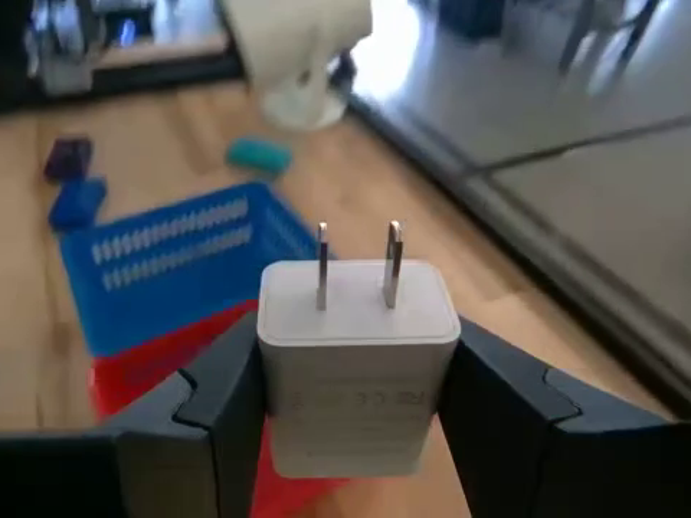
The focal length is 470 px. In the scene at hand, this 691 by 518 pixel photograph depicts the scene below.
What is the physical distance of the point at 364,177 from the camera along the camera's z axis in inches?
18.93

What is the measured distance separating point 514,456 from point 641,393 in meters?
0.311

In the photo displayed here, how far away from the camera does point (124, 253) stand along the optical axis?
0.328 metres

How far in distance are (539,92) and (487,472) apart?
3.098 m

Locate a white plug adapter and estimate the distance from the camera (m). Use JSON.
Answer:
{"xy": [356, 359], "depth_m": 0.087}

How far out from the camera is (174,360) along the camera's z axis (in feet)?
0.865

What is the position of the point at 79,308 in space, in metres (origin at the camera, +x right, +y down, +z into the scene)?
(-0.151, 0.028, 0.256)

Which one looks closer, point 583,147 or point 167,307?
point 167,307

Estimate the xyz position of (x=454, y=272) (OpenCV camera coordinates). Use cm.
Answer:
(8.8, 1.1, 39.1)

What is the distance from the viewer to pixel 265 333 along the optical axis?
8.5 centimetres

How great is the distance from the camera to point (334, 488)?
0.256 meters

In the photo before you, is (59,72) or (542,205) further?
(542,205)

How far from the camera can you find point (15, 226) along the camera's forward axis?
0.386 m

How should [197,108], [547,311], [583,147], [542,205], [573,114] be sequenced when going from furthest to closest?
[573,114]
[583,147]
[542,205]
[197,108]
[547,311]

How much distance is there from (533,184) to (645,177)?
1.810 ft

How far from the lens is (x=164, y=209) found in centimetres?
32.7

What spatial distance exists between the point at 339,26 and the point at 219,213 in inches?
10.14

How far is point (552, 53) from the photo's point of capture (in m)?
3.245
